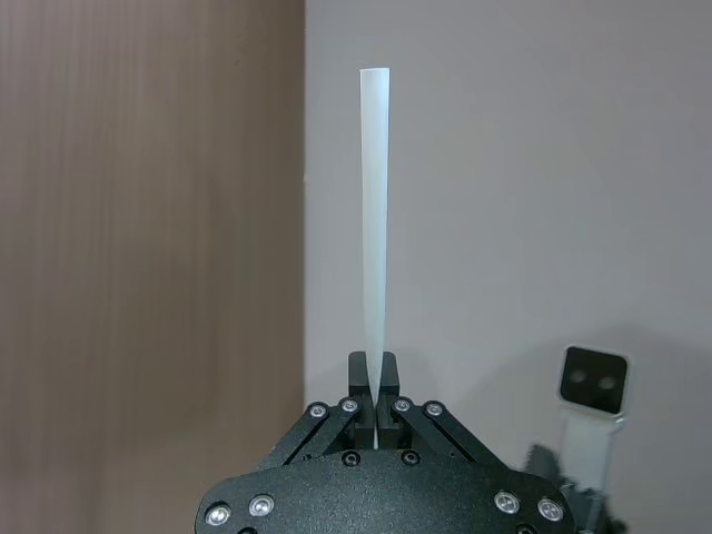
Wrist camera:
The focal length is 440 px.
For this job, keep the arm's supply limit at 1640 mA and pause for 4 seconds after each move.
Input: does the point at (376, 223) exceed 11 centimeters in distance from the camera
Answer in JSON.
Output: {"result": true}
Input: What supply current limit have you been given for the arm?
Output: 1640 mA
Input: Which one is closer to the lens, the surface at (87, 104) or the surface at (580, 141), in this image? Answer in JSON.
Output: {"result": "surface at (87, 104)"}
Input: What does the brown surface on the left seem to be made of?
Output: It looks like wood or a wood-effect laminate, with a fine streaky grain.
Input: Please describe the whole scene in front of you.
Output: A black gripper with silver screws reaches up from the bottom edge, its jaws closed around a thin white strip that points straight up. Behind it, a brown wood-look surface fills the left side and a plain grey surface fills the rest. At the lower right there is a pale device with a dark, rounded square face, and soft shadows fall nearby.
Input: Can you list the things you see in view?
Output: Black gripper, thin white strip, brown wood-look panel, plain grey surface, pale device with a dark face
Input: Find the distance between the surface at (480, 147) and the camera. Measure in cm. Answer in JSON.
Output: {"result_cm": 63.7}
